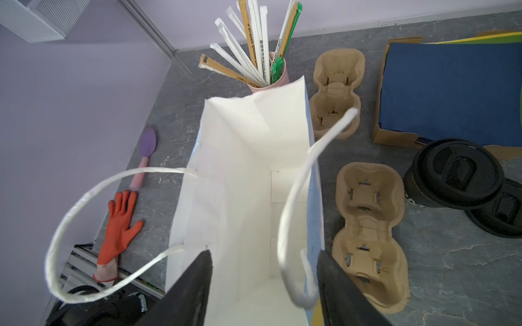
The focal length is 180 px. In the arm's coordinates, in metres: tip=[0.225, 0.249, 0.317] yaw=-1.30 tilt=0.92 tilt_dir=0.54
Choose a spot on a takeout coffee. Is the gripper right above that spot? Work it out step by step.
Takeout coffee: at (454, 174)
Where the gripper would land: (314, 246)
Error right in the picture ≈ 0.193 m
Error up in the picture ≈ 0.080 m
Picture right, in the arm's axes = (cos(yaw), sin(yaw)) = (cos(-1.30), sin(-1.30)) = (0.267, -0.964)
Picture up, in the arm's axes = (-sin(yaw), cos(yaw)) = (0.964, 0.267)
Move = error right × picture right + error up × picture up = 0.193 × (0.267, -0.964) + 0.080 × (0.964, 0.267) = (0.129, -0.165) m
Target = tip + move = (0.225, 0.249) + (0.129, -0.165) = (0.354, 0.084) m
Length of the move = √(0.129² + (-0.165)²) = 0.209 m
Lined up (within 0.02 m)? 0.209 ≥ 0.02, so no
